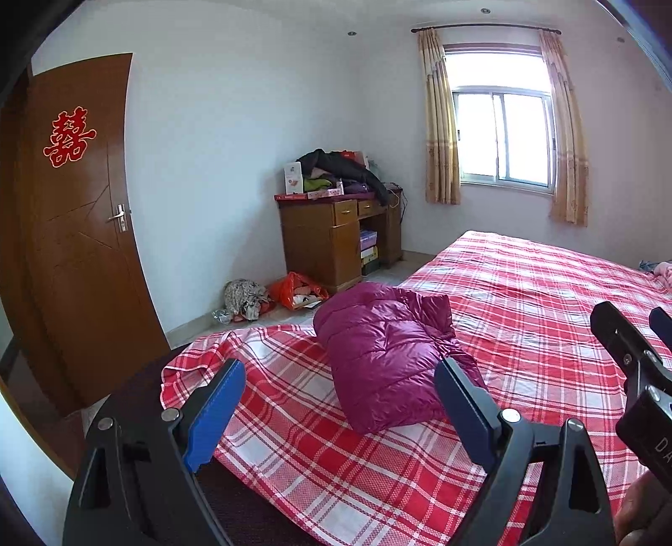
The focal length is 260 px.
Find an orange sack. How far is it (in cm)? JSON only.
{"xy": [295, 290], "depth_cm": 188.7}
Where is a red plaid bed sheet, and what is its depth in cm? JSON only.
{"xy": [526, 318], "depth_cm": 54.0}
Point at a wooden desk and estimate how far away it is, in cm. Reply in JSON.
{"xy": [337, 238], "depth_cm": 182.3}
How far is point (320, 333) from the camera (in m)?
0.48
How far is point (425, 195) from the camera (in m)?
2.29
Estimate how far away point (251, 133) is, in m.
1.60
